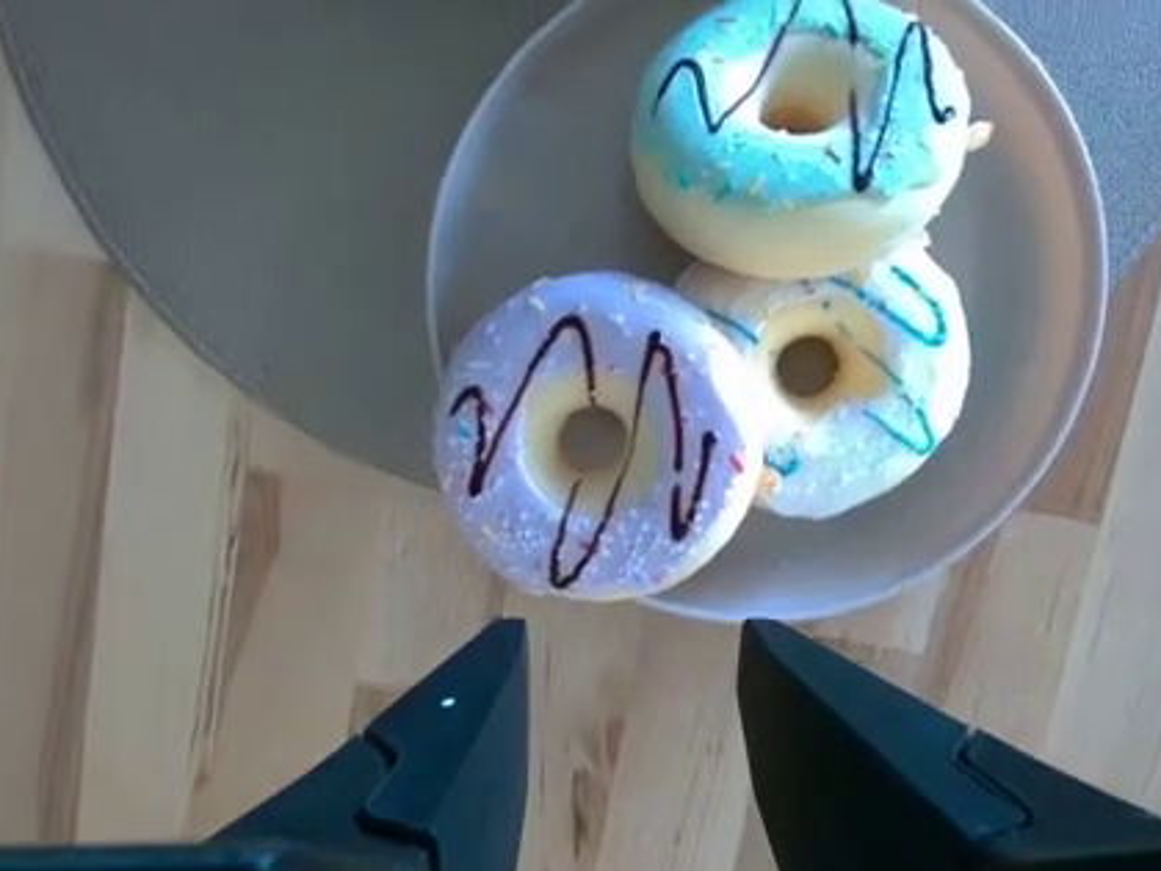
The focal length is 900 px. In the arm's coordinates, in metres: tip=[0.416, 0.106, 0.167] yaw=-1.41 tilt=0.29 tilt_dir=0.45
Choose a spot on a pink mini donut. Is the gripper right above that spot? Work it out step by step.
Pink mini donut: pixel (598, 438)
Spot straight below the gripper: (640, 541)
Error right in the image ≈ -0.011 m
Error up in the image ≈ 0.025 m
Image right, in the arm's axes = (cos(yaw), sin(yaw)) = (cos(-1.41), sin(-1.41)) = (0.160, -0.987)
Image up, in the arm's axes = (-sin(yaw), cos(yaw)) = (0.987, 0.160)
Move = error right × image right + error up × image up = -0.011 × (0.160, -0.987) + 0.025 × (0.987, 0.160) = (0.023, 0.015) m
Goal = tip + move = (0.416, 0.106) + (0.023, 0.015) = (0.439, 0.121) m
Length of the move = √(0.023² + 0.015²) = 0.027 m
Lined up (within 0.02 m)? 0.027 ≥ 0.02, so no
